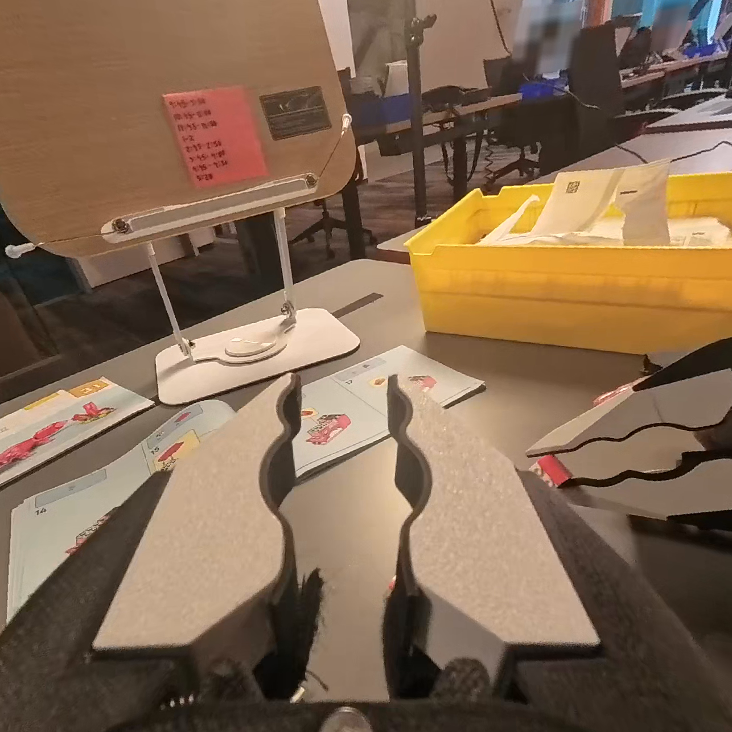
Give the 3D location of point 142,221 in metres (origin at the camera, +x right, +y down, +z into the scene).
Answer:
(-0.196, -0.121, 0.414)

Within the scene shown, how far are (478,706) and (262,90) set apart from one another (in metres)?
0.545

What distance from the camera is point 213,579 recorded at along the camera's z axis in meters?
0.067

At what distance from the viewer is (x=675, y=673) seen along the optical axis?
5.7 cm

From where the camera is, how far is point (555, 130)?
9.812ft

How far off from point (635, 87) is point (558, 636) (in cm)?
494.3

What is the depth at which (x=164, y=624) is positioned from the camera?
2.36 inches

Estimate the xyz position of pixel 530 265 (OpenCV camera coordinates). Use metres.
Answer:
(0.146, -0.085, 0.432)

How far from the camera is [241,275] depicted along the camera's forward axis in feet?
11.099

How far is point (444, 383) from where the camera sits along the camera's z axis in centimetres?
42.9

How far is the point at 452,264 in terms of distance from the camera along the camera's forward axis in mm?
470

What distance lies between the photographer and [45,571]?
279mm

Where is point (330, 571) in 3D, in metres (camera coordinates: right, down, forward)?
(-0.021, 0.124, 0.258)

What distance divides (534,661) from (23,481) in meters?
0.449

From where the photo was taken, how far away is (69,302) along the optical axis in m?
3.451
